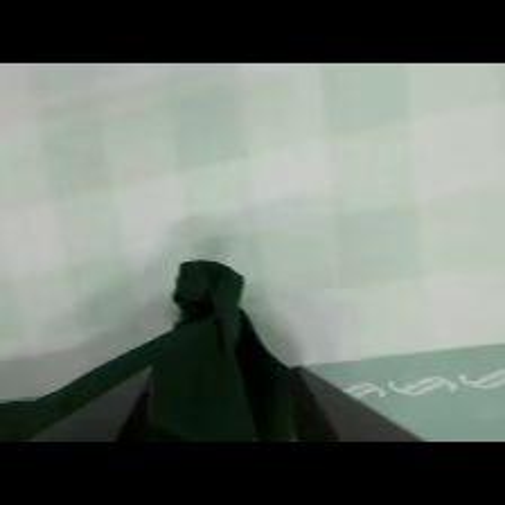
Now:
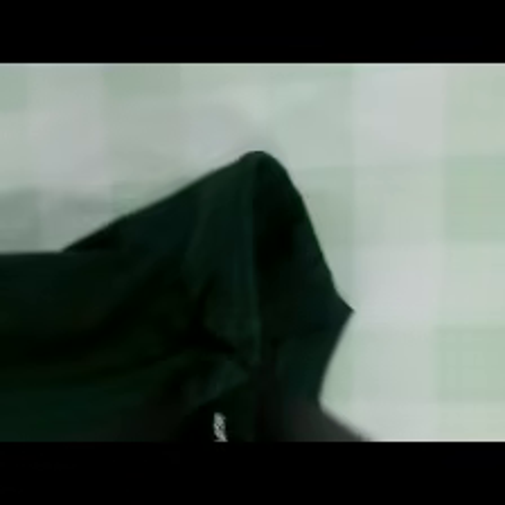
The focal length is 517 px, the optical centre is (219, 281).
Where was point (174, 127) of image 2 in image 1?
out of view
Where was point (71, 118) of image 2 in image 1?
out of view
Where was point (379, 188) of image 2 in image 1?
out of view
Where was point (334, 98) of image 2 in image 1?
out of view
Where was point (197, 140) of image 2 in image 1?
out of view
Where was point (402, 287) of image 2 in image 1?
out of view
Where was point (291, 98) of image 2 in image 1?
out of view
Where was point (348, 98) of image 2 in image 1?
out of view
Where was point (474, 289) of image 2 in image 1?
out of view
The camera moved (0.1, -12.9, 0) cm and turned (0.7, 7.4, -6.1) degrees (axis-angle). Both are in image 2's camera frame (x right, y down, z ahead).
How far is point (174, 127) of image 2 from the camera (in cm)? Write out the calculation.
Same point in image 1: out of view, so can't triangulate
Depth ≈ 25.0 cm
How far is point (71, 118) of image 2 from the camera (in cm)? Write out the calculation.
Same point in image 1: out of view, so can't triangulate
Depth ≈ 25.7 cm
